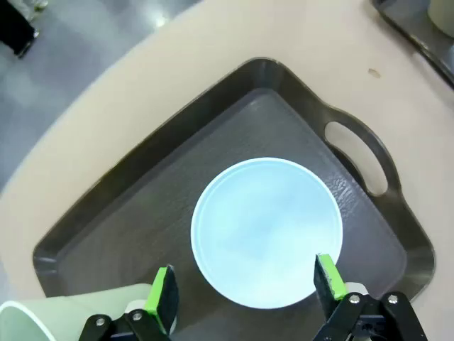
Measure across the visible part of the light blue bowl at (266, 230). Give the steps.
True size ≈ 11.4 cm
Opposite edges: (219, 292), (311, 172)
Size in the image = √((311 - 219)² + (292 - 172)²) = 151 px
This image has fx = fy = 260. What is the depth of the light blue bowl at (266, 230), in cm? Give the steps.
Depth = focal length × true size / size in the image = 260 × 11.4 / 151 = 19.6 cm
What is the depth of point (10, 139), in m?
1.509
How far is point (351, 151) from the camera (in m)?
0.239
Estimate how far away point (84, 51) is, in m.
1.457
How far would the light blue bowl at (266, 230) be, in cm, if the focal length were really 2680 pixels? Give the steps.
Depth = focal length × true size / size in the image = 2680 × 11.4 / 151 = 202.3 cm
